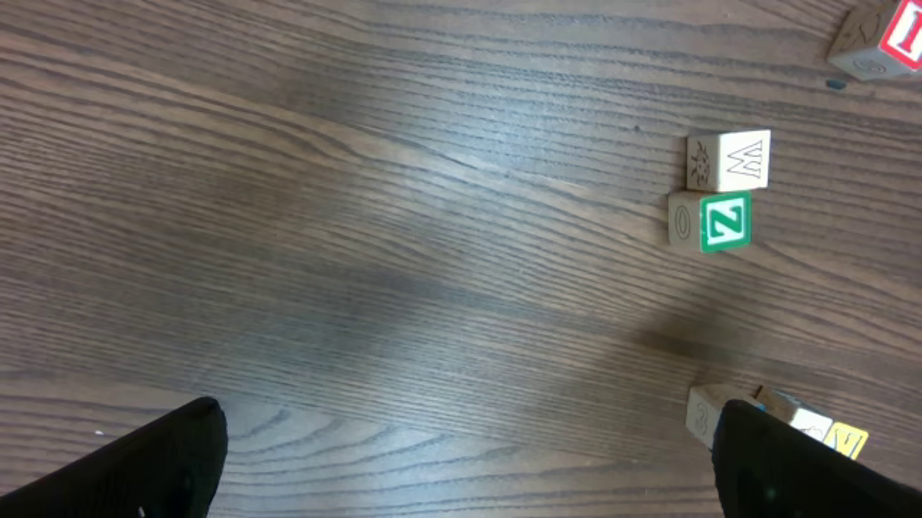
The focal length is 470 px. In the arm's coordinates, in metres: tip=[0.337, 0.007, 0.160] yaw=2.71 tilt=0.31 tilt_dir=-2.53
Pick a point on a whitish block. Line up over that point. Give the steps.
Whitish block: pixel (728, 156)
Going straight down, the gripper lands at: (412, 263)
Offset right in the picture ≈ 0.163 m
Offset up in the picture ≈ 0.061 m
Picture right, in the arm's axes = (cos(yaw), sin(yaw)) = (cos(2.71), sin(2.71)) = (-0.908, 0.418)
Picture up, in the arm's axes = (-sin(yaw), cos(yaw)) = (-0.418, -0.908)
Move = offset right * picture right + offset up * picture up = 0.163 * (-0.908, 0.418) + 0.061 * (-0.418, -0.908) = (-0.174, 0.013) m
New position = tip + move = (0.337, 0.007) + (-0.174, 0.013) = (0.163, 0.020) m
Length of the move = sqrt((-0.174)^2 + 0.013^2) = 0.174 m
Lined up before moving (within 0.02 m)? 0.174 >= 0.02, so no
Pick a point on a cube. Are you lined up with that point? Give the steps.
Cube: pixel (709, 216)
Going straight down, the gripper lands at: (412, 263)
Offset right in the picture ≈ 0.155 m
Offset up in the picture ≈ 0.029 m
Picture right, in the arm's axes = (cos(yaw), sin(yaw)) = (cos(2.71), sin(2.71)) = (-0.908, 0.418)
Picture up, in the arm's axes = (-sin(yaw), cos(yaw)) = (-0.418, -0.908)
Move = offset right * picture right + offset up * picture up = 0.155 * (-0.908, 0.418) + 0.029 * (-0.418, -0.908) = (-0.153, 0.038) m
New position = tip + move = (0.337, 0.007) + (-0.153, 0.038) = (0.184, 0.045) m
Length of the move = sqrt((-0.153)^2 + 0.038^2) = 0.158 m
Lined up (within 0.02 m)? 0.158 >= 0.02, so no
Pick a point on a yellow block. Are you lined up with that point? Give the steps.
Yellow block: pixel (846, 438)
Going straight down, the gripper lands at: (412, 263)
Offset right in the picture ≈ 0.272 m
Offset up in the picture ≈ -0.113 m
Picture right, in the arm's axes = (cos(yaw), sin(yaw)) = (cos(2.71), sin(2.71)) = (-0.908, 0.418)
Picture up, in the arm's axes = (-sin(yaw), cos(yaw)) = (-0.418, -0.908)
Move = offset right * picture right + offset up * picture up = 0.272 * (-0.908, 0.418) + (-0.113) * (-0.418, -0.908) = (-0.200, 0.216) m
New position = tip + move = (0.337, 0.007) + (-0.200, 0.216) = (0.137, 0.223) m
Length of the move = sqrt((-0.200)^2 + 0.216^2) = 0.294 m
Lined up (within 0.02 m)? 0.294 >= 0.02, so no
